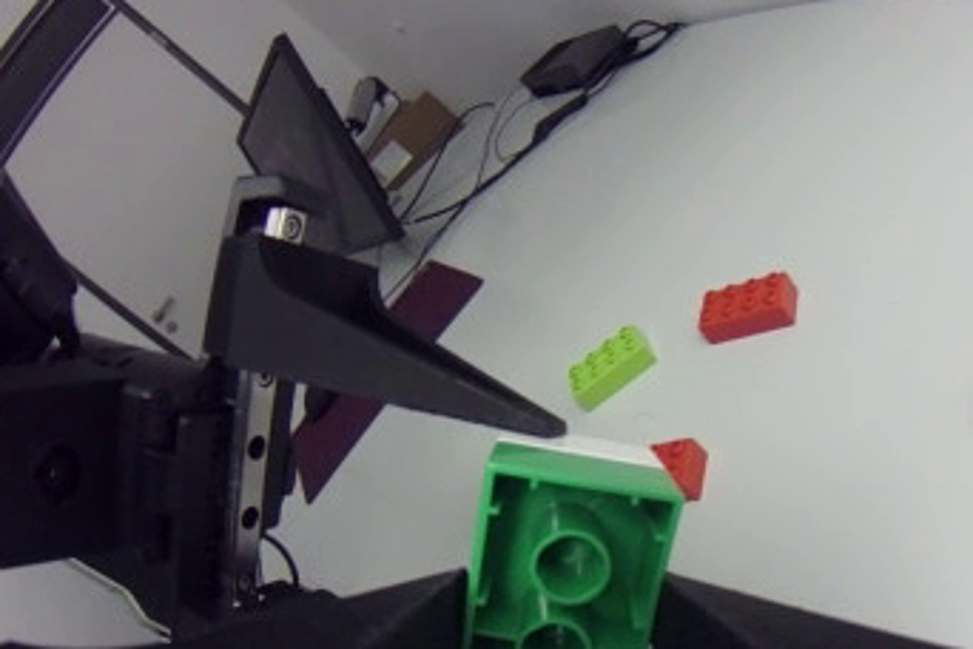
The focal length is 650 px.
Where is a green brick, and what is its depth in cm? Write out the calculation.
Pixel: (607, 368)
Opposite edges: (572, 395), (645, 340)
Size in the image = sqrt((645 - 572)^2 + (395 - 340)^2) = 91 px
Real size ≈ 6.5 cm
Distance = focal length * real size / size in the image = 650 * 6.5 / 91 = 46.4 cm
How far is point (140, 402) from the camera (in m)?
0.139
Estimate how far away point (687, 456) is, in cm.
36.0
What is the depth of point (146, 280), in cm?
230.2
